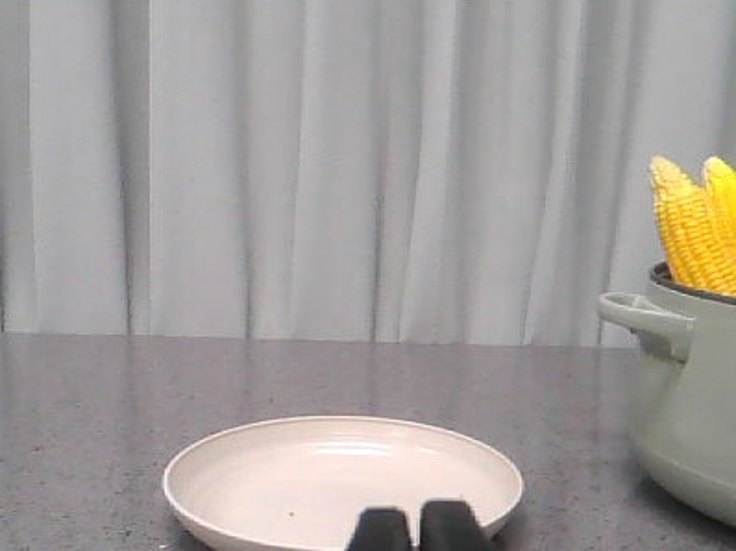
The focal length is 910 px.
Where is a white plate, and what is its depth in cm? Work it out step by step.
Position in the image: (276, 492)
Edge pixels: (167, 496), (520, 496)
Size in the image = 520 - 167 = 353 px
True size ~ 18.9 cm
Distance from the camera = focal length * true size / size in the image = 910 * 18.9 / 353 = 48.7 cm
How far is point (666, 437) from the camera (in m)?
0.523
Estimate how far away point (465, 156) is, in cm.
92.6
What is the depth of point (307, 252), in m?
0.927
